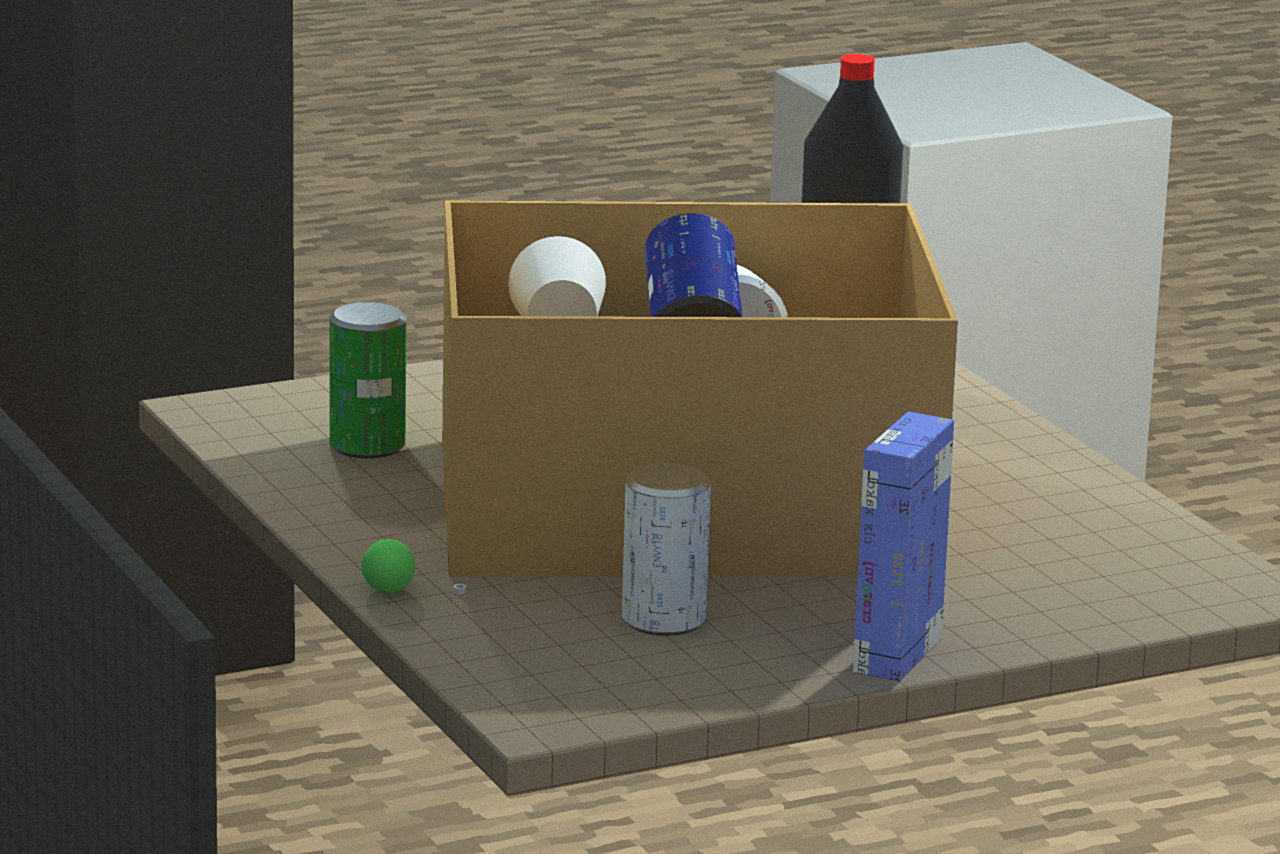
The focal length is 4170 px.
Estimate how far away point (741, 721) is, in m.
3.109
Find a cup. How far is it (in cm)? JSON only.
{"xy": [557, 279], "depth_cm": 341.9}
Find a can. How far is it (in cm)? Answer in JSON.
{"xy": [692, 268], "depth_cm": 335.1}
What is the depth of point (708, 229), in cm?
339.0
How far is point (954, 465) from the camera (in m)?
3.605
